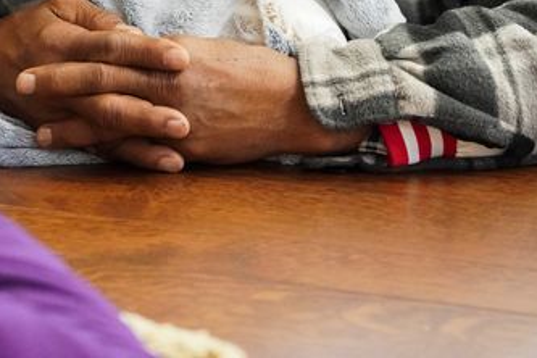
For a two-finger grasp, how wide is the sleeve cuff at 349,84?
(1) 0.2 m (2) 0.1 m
2

